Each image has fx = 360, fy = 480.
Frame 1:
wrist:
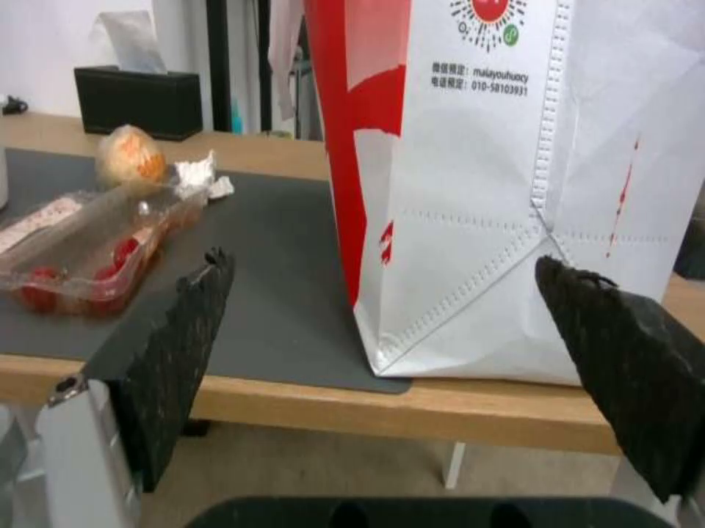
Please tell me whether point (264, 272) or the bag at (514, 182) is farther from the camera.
Point (264, 272)

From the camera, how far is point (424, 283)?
9.6 inches

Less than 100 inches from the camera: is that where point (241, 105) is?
Yes

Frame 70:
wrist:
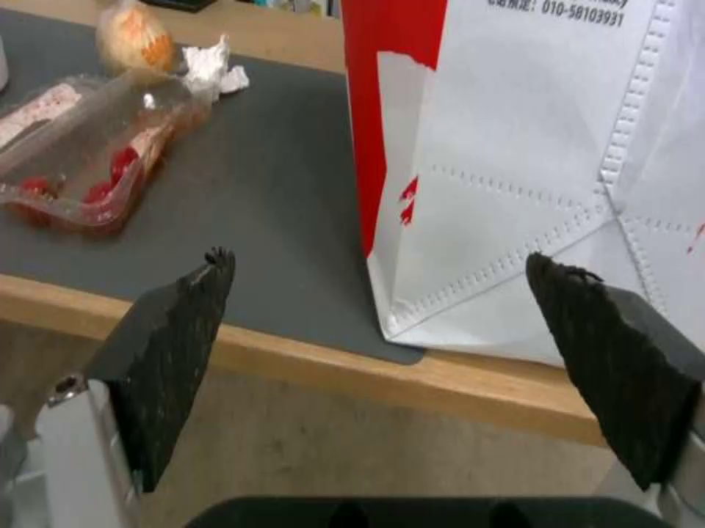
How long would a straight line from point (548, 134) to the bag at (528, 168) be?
0.6 inches

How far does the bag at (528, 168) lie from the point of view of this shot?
7.0 inches

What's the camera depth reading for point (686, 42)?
5.8 inches

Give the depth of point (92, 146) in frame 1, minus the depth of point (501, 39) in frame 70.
20.2 inches

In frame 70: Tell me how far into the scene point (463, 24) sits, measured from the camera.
6.3 inches

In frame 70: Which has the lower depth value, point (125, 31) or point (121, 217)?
Point (121, 217)

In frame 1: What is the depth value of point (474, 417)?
9.8 inches

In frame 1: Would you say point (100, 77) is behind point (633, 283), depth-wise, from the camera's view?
Yes

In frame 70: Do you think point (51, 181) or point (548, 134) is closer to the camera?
Point (548, 134)

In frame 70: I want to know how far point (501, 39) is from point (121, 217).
11.4 inches

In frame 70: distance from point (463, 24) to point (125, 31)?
16.7 inches

